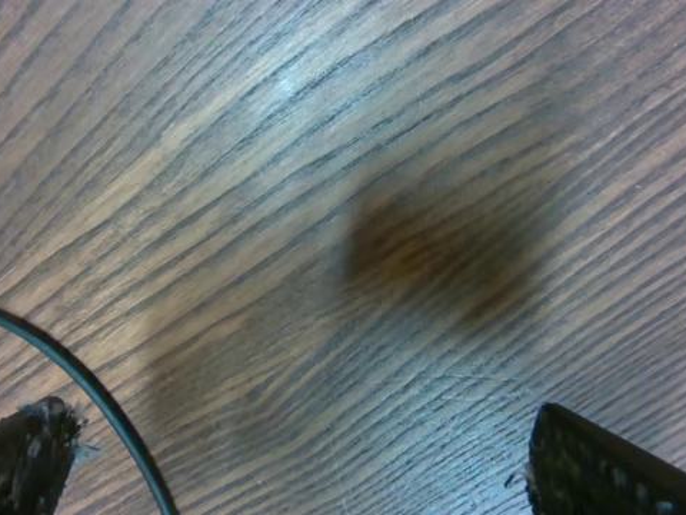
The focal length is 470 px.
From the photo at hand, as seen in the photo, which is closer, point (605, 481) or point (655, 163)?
point (605, 481)

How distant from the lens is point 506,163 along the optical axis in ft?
0.401

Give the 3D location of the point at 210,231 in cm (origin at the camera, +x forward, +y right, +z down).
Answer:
(12.9, -3.8, -0.8)

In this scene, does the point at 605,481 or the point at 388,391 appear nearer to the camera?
the point at 605,481

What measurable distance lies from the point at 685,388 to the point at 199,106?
151mm

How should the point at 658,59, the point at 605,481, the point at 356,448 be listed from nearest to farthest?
the point at 605,481, the point at 658,59, the point at 356,448

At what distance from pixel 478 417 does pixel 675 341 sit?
55 millimetres

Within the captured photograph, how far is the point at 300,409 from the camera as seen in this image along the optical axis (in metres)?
0.137

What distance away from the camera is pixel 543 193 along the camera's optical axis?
0.123 m

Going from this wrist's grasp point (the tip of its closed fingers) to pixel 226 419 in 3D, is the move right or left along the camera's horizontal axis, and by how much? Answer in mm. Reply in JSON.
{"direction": "left", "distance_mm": 28}

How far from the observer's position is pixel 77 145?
0.126 m

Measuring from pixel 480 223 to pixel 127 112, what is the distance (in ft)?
0.331

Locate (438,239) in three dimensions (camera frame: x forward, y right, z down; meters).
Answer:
(0.126, 0.025, -0.005)

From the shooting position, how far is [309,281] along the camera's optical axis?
130 mm

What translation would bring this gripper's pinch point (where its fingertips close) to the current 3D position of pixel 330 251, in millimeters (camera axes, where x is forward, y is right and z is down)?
(34, 4, -36)

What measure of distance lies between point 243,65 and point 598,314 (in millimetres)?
115

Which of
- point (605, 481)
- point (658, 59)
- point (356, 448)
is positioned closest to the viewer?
point (605, 481)

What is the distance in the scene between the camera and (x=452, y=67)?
0.389ft

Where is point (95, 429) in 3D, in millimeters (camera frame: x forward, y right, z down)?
(142, -79, 55)

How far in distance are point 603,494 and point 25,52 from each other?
0.169 meters

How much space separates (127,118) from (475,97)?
93 mm

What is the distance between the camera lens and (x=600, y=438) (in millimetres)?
80

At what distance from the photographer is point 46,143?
0.127 meters

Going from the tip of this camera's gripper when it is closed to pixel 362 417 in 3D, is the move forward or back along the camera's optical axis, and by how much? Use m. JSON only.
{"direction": "forward", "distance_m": 0.042}

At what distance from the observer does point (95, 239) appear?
131 mm

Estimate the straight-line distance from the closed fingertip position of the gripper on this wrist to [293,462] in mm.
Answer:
54

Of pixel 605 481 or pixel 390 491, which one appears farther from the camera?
pixel 390 491
